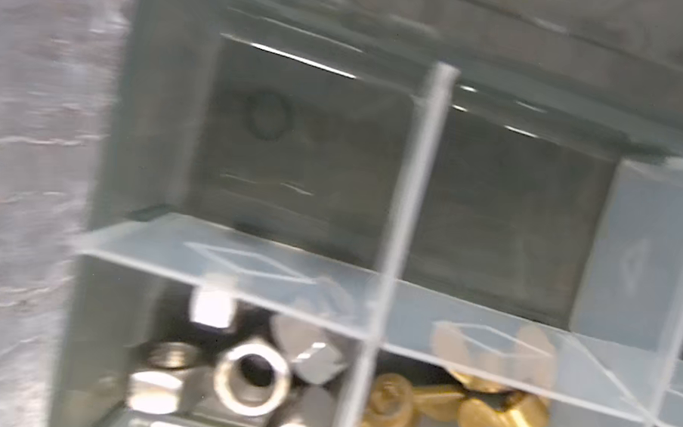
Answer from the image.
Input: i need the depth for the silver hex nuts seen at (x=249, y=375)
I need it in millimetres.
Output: 181 millimetres
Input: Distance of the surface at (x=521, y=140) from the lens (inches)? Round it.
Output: 7 inches
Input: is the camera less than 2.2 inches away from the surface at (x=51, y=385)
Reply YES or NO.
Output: NO
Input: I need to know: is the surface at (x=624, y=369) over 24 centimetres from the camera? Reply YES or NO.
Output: NO
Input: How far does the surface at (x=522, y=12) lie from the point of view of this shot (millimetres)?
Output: 166 millimetres
